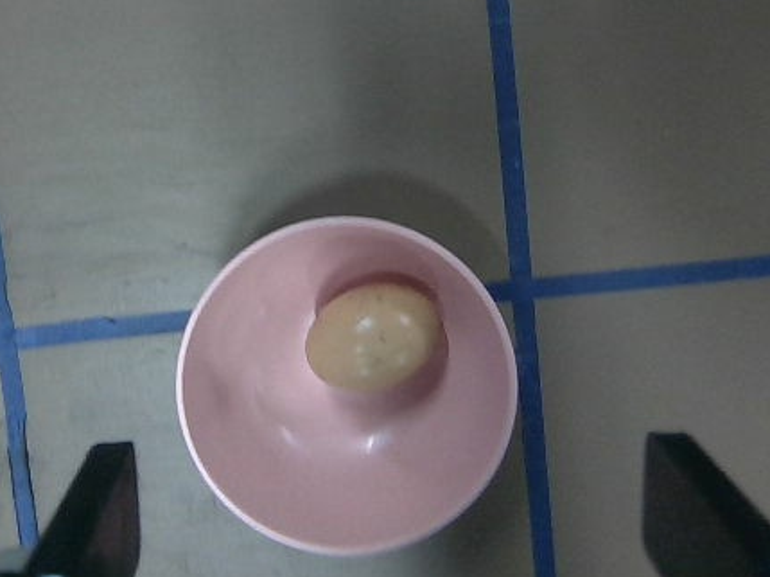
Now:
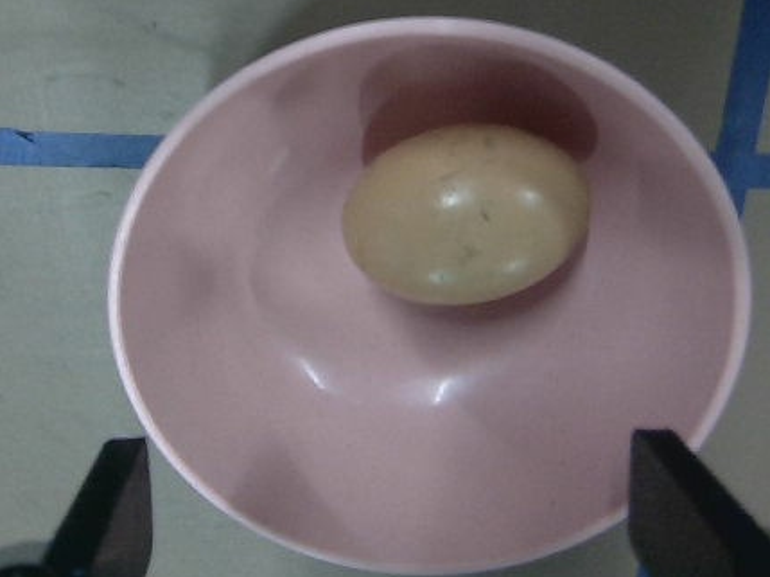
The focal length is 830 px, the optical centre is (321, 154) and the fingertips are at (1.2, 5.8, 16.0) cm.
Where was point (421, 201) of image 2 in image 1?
[348, 332]
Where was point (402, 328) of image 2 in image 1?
[345, 411]
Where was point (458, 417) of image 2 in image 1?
[380, 458]
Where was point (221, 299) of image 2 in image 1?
[238, 400]
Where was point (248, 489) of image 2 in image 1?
[264, 514]
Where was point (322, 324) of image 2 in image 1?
[297, 413]
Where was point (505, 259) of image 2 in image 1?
[396, 360]
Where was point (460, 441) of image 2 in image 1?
[382, 470]
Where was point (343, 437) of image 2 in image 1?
[315, 479]
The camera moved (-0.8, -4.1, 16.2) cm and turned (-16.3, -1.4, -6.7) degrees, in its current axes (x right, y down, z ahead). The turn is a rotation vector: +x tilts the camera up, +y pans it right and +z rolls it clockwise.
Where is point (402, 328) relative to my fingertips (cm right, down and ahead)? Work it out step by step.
Match in image 1: (345, 411)
Lens distortion: small
Corrected for the turn = (345, 411) rotated by (16.3, 1.4, 6.7) degrees = (349, 170)
Parallax in y = 170 - 328 = -158 px
Pixels from centre = 170 - 154 = 16 px
Depth = (focal length · move down - pixels from centre · move ahead) / parallax = (830 · (-4.1) - 16 · 16.2) / (-158) = (-3403 - 259.2) / (-158) = -3662.2 / (-158) = 23.2 cm
Right of the camera = (x - centre x) · depth / focal length = (402 - 321) · 23.2 / 830 = 2.3 cm
Down from the camera = (y - centre y) · depth / focal length = (328 - 154) · 23.2 / 830 = 4.9 cm
Offset = (right, down, depth) - fingertips = (2.3, 4.9, 23.2) - (1.2, 5.8, 16.0) = (1.1, -0.9, 7.2) cm
Between the fingers? no
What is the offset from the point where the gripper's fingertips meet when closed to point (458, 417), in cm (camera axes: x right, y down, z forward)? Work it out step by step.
Match in image 1: (380, 458)
Lens distortion: small
Corrected for the turn = (380, 458) rotated by (16.3, 1.4, 6.7) degrees = (376, 216)
Parallax in y = 216 - 417 = -201 px
Pixels from centre = 216 - 154 = 62 px
Depth = (focal length · move down - pixels from centre · move ahead) / parallax = (830 · (-4.1) - 62 · 16.2) / (-201) = (-3403 - 1004.4) / (-201) = -4407.4 / (-201) = 21.9 cm
Right of the camera = (x - centre x) · depth / focal length = (458 - 321) · 21.9 / 830 = 3.6 cm
Down from the camera = (y - centre y) · depth / focal length = (417 - 154) · 21.9 / 830 = 6.9 cm
Offset = (right, down, depth) - fingertips = (3.6, 6.9, 21.9) - (1.2, 5.8, 16.0) = (2.4, 1.1, 5.9) cm
Between the fingers? no
